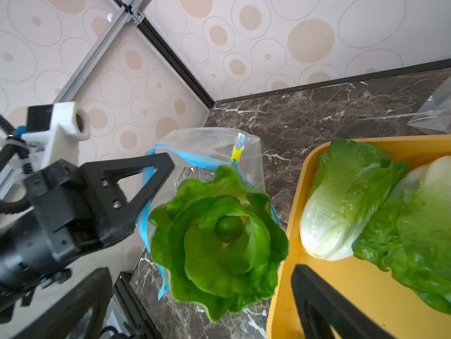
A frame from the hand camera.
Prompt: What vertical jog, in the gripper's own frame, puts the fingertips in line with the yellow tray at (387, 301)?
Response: 18.7 cm down

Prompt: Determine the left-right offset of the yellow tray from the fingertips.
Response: 26.0 cm right

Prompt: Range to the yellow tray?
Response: 26.5 cm

